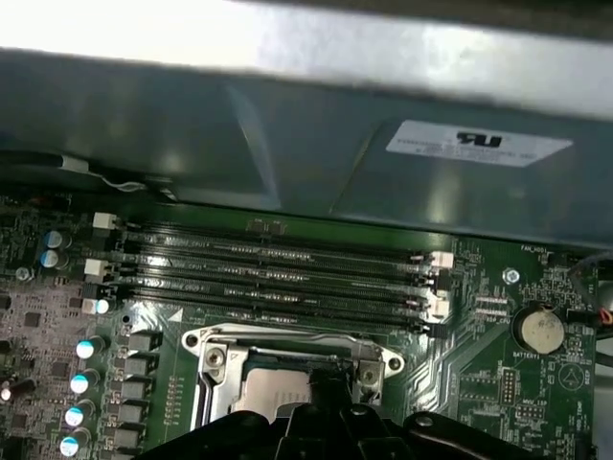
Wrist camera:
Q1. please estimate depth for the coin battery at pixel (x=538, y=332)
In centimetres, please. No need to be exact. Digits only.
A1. 17

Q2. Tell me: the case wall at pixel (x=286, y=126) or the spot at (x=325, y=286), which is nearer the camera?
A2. case wall at pixel (x=286, y=126)

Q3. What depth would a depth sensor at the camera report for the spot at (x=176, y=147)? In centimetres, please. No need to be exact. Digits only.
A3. 10

